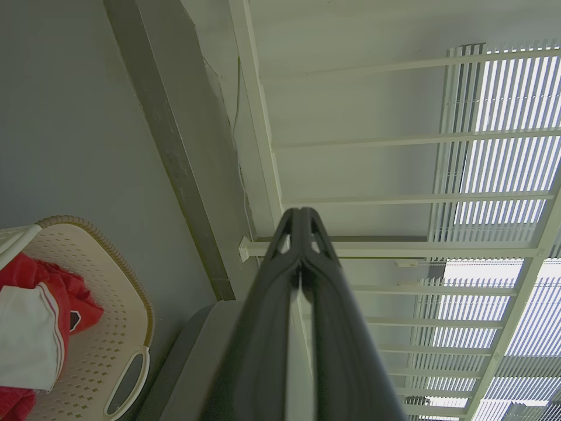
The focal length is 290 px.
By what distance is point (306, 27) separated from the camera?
0.748m

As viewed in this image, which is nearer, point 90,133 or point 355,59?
point 90,133

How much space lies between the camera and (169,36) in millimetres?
652

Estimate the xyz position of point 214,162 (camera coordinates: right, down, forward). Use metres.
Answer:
(-0.199, -0.147, 0.865)

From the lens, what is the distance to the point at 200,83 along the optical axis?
2.590 feet

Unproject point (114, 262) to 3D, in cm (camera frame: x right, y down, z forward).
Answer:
(-24.6, 7.6, 42.9)

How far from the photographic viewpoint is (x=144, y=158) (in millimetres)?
674

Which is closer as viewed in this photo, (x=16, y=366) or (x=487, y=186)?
(x=16, y=366)

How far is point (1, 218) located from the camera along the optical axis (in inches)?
15.45

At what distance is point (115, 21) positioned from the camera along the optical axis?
0.563 metres

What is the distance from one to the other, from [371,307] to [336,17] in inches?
40.81

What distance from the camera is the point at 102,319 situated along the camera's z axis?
0.493 metres

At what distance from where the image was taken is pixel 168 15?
0.644 meters

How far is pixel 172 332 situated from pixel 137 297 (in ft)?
1.111

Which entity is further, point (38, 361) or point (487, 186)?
point (487, 186)

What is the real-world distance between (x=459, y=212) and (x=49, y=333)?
3.516 feet

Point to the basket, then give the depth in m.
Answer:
(108, 345), 0.474 m

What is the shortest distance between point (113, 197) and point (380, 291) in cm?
91.1
